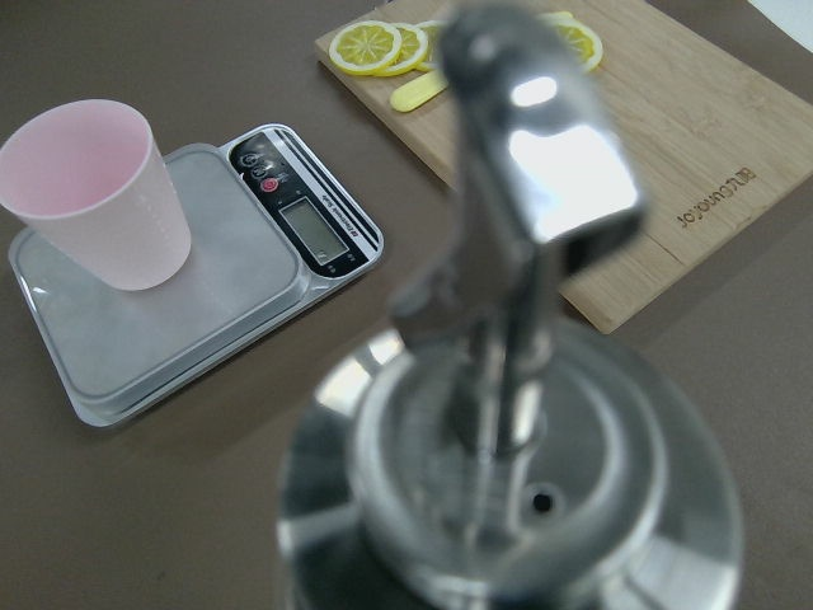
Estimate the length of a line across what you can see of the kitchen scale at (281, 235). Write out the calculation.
Real span ≈ 19.8 cm
Opposite edges: (44, 340), (340, 186)
Span in pixels = √((340 − 44)² + (340 − 186)²) = 334 px
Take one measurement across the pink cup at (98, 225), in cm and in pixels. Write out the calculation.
Real span ≈ 9.8 cm
Opposite edges: (53, 109), (124, 289)
Span in pixels = √((124 − 53)² + (289 − 109)²) = 193 px
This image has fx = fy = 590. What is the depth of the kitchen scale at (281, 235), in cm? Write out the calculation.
Distance = focal length × real span / span in pixels = 590 × 19.8 / 334 = 35.0 cm
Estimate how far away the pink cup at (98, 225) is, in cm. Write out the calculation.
Distance = focal length × real span / span in pixels = 590 × 9.8 / 193 = 30.0 cm
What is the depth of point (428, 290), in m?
0.125
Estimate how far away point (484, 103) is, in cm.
9.0
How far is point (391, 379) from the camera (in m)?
0.150
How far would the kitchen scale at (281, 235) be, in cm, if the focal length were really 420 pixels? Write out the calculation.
Distance = focal length × real span / span in pixels = 420 × 19.8 / 334 = 24.9 cm
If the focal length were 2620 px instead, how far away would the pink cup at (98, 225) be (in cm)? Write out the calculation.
Distance = focal length × real span / span in pixels = 2620 × 9.8 / 193 = 133.0 cm
